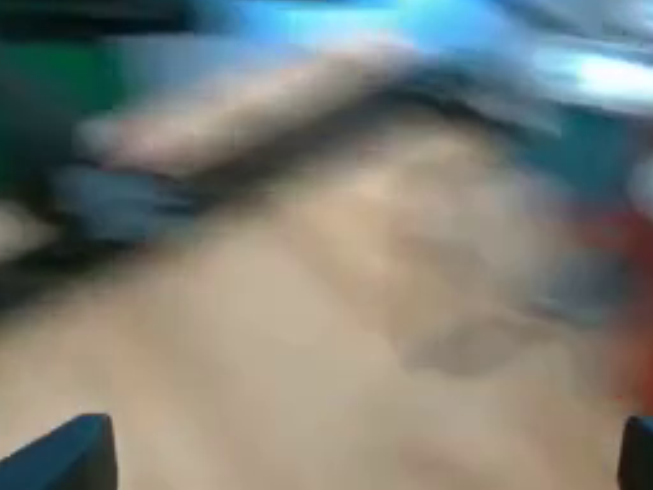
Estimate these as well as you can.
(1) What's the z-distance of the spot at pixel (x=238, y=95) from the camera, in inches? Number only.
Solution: 33.0
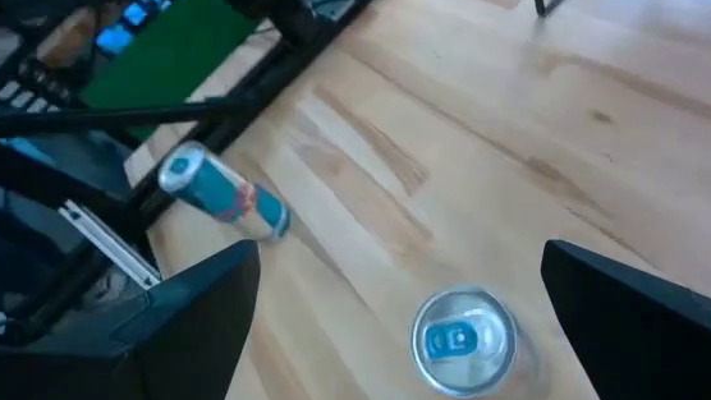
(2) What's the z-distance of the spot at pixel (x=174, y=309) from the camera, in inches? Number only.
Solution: 2.8
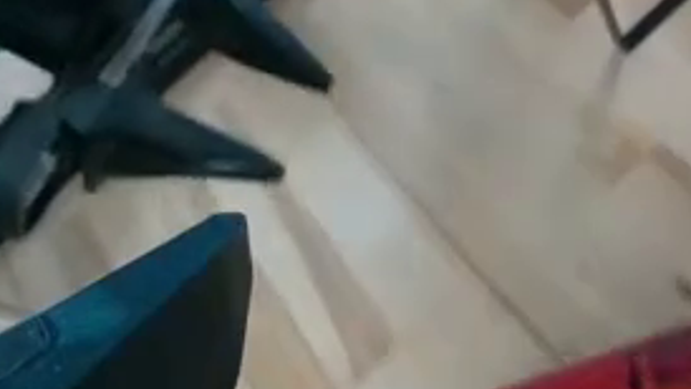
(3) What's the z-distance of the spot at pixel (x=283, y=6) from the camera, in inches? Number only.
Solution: 24.0
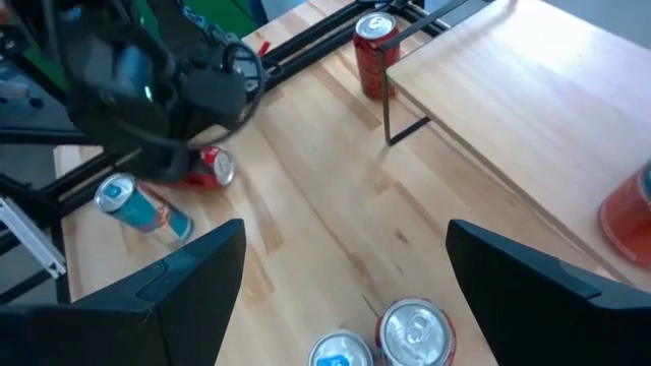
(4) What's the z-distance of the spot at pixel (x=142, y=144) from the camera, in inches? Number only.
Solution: 11.3
